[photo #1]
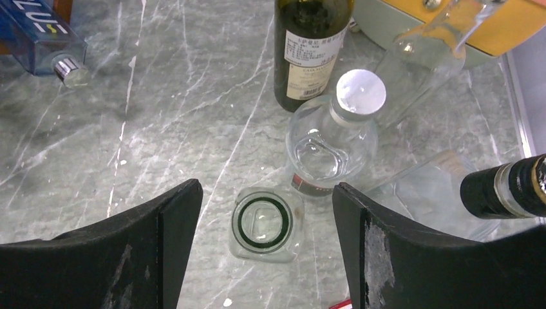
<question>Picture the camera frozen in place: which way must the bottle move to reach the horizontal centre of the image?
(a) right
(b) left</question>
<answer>(a) right</answer>
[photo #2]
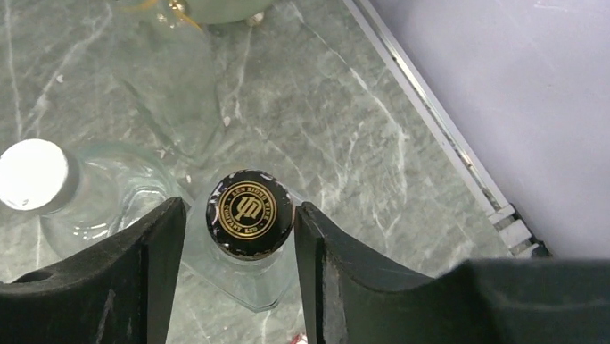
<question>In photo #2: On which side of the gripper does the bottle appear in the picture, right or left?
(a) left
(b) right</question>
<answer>(a) left</answer>
